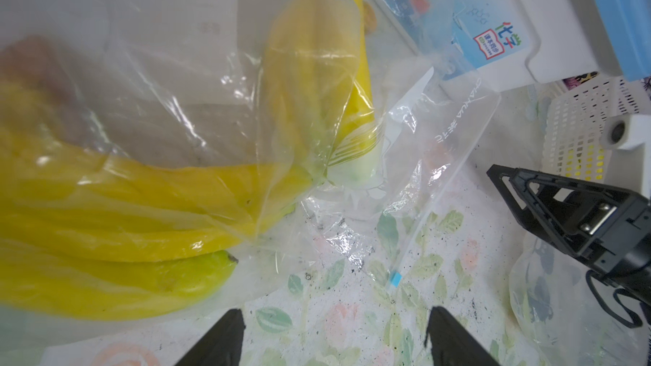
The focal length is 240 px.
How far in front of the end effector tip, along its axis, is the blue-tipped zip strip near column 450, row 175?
Around 248 millimeters to go.
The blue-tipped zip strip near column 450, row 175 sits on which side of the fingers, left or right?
For the blue-tipped zip strip near column 450, row 175, it's right.
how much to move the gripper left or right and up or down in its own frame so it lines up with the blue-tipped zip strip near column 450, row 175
The gripper should go 156 millimeters right and 53 millimeters down.
